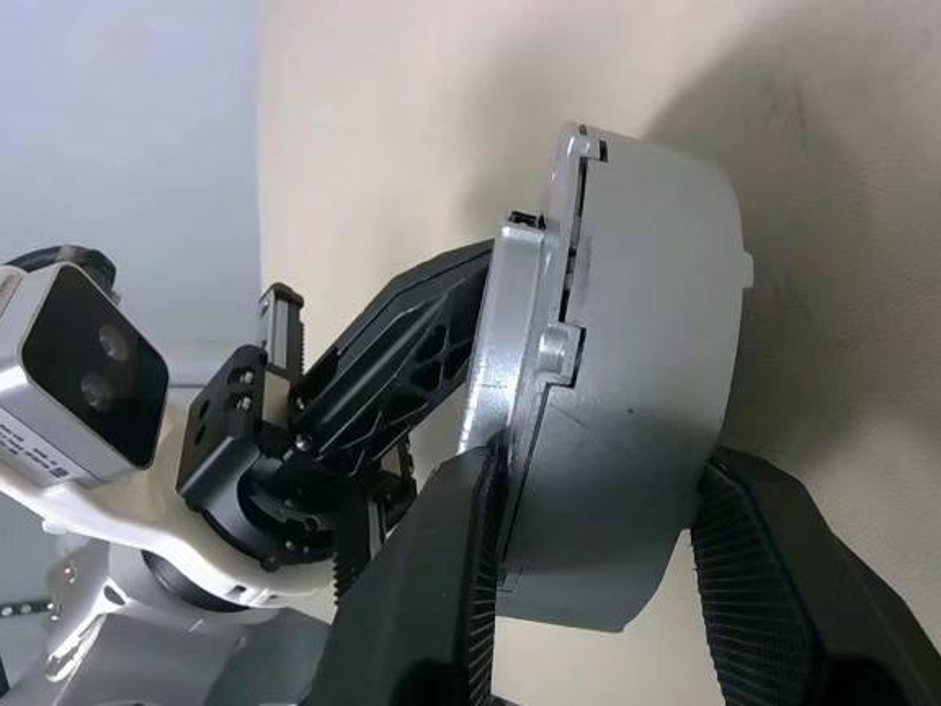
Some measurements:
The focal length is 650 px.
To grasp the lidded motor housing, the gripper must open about 36mm.
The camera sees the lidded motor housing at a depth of 81mm.
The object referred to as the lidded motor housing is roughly 73mm long.
